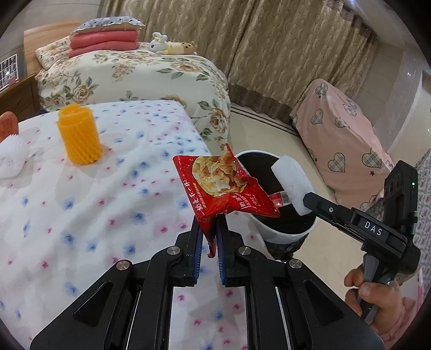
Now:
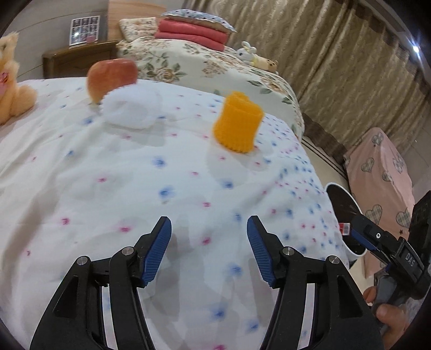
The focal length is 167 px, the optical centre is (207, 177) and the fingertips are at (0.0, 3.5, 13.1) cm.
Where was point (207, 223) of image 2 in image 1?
[47, 248]
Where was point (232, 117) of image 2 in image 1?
[66, 135]
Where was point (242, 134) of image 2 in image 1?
[81, 146]
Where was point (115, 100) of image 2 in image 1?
out of view
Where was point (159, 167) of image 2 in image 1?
[24, 206]
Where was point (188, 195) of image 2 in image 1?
[38, 225]
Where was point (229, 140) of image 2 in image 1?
[75, 156]
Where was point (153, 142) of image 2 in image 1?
[24, 183]
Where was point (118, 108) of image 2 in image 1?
[2, 164]
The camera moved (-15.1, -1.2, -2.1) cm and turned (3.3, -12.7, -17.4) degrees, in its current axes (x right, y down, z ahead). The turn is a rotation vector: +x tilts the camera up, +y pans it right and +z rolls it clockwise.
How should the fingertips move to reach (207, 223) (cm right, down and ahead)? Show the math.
Same point in image 1: (47, 248)
Lens distortion: too large to triangulate
Depth by eye ≈ 14.8 cm
Right of the camera ≈ 0.0 cm
Down from the camera ≈ 4.3 cm
From the fingertips = (right, down, depth) - fingertips = (0.0, 4.3, 14.8) - (0.0, 3.5, 13.1) = (0.0, 0.8, 1.7) cm
If I closed now, would that point be between the fingertips? maybe
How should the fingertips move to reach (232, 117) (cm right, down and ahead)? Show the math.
Same point in image 1: (66, 135)
Lens distortion: too large to triangulate
Depth by eye ≈ 20.1 cm
Right of the camera ≈ 3.2 cm
Down from the camera ≈ -7.6 cm
From the fingertips = (right, down, depth) - fingertips = (3.2, -7.6, 20.1) - (0.0, 3.5, 13.1) = (3.2, -11.1, 7.0) cm
If I closed now, would that point be between the fingertips? no
